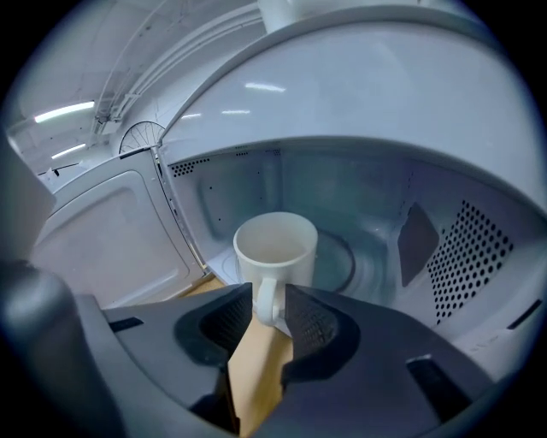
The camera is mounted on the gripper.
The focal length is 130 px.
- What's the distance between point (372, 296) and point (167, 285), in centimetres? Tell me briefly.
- The distance separating point (372, 296) and point (167, 285) is roughly 32.7cm.
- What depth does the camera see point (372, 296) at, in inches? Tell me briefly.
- From the lens, point (372, 296) is about 5.3in away.
